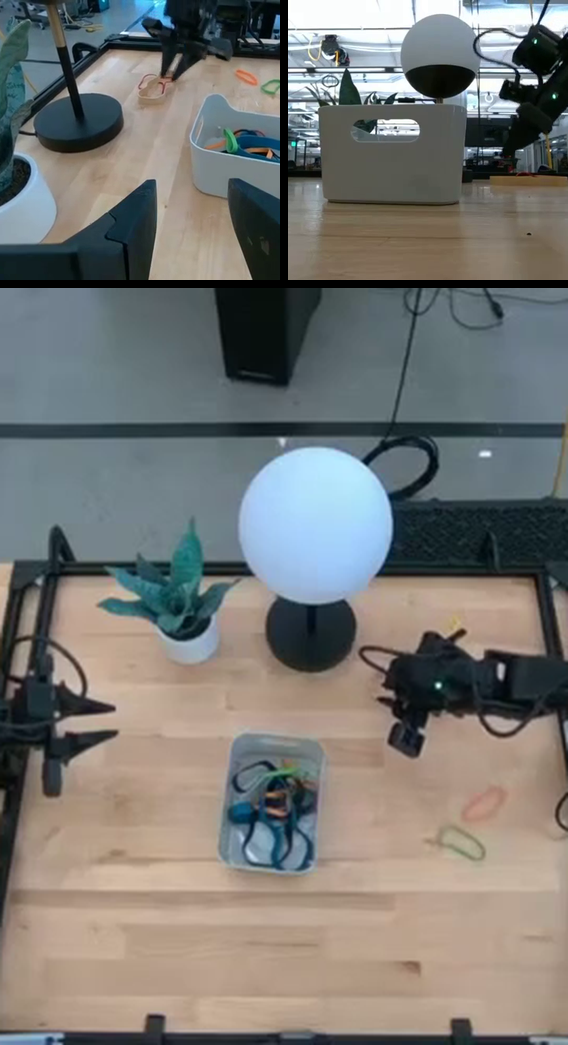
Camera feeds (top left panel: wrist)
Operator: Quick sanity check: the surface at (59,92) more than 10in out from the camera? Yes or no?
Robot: yes
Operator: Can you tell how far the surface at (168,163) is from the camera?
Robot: Maybe 38.1cm.
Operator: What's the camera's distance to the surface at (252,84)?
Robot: It's about 55.6cm away.
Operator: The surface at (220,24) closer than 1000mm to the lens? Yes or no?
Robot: yes
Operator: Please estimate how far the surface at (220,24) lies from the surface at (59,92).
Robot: About 46.2cm, straight-line.
